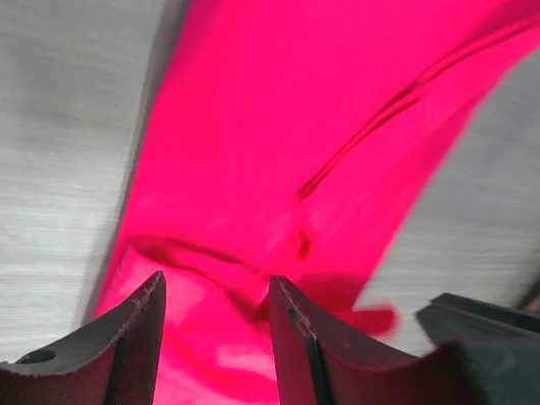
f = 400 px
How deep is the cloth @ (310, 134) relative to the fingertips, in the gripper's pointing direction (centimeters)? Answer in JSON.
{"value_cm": 11.1}
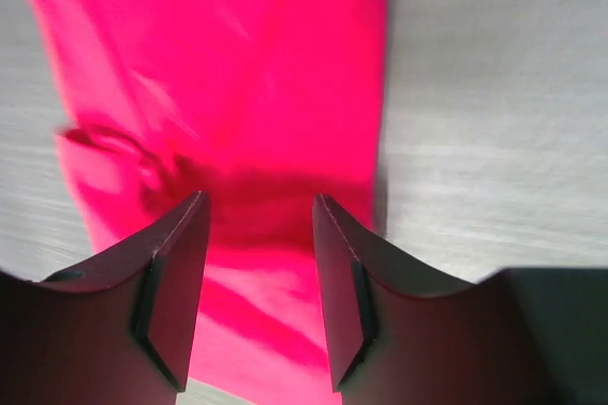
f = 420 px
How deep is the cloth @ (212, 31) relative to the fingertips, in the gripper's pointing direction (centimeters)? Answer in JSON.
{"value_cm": 9.7}
